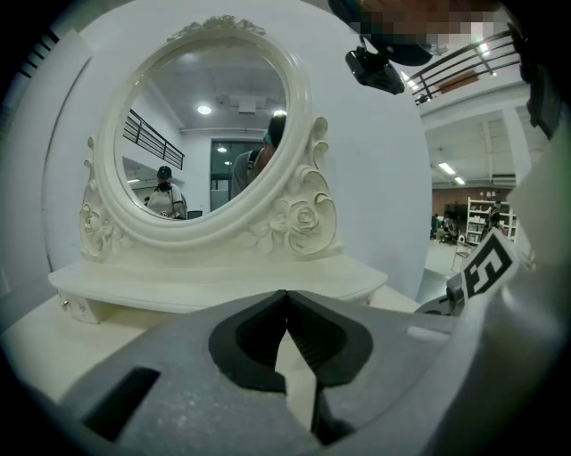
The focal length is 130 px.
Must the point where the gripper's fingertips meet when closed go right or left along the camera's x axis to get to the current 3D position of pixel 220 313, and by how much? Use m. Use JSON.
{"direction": "left", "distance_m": 0.046}

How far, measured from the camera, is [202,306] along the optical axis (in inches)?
5.25

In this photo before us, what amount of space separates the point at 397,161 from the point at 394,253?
0.335m

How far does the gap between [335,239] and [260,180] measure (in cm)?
19.9

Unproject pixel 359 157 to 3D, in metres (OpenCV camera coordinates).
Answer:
(0.207, -0.193, 0.327)

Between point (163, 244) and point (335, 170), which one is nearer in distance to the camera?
point (163, 244)

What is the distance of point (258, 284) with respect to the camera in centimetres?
19.2

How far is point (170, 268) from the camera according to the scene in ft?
0.684

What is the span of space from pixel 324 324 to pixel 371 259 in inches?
16.04

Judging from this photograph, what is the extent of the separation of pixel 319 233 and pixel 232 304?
22.9cm

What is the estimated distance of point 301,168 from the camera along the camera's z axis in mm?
247

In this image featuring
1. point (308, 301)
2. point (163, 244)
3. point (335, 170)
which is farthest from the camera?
point (335, 170)

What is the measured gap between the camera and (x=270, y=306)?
0.081 metres

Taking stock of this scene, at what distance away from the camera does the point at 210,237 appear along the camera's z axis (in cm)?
22.5

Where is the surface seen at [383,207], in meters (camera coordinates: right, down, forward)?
(0.311, -0.056, 0.371)

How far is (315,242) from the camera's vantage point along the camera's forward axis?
0.909ft

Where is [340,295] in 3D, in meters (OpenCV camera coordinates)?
(0.074, 0.095, 0.162)

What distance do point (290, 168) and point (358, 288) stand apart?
236mm

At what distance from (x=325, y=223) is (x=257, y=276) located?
6.79 inches

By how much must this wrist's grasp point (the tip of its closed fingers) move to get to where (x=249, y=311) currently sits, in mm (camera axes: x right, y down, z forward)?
(-30, -1, -38)

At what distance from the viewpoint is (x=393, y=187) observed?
0.378 m

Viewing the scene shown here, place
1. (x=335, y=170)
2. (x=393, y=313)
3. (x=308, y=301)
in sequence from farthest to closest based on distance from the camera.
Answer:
(x=335, y=170) > (x=308, y=301) > (x=393, y=313)

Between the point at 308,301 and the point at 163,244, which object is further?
the point at 163,244

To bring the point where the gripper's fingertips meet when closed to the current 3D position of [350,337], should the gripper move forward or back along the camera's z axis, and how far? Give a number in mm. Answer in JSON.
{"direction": "back", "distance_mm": 64}

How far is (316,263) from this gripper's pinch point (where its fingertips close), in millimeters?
171

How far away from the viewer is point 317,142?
0.253 meters

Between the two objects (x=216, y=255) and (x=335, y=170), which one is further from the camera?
(x=335, y=170)
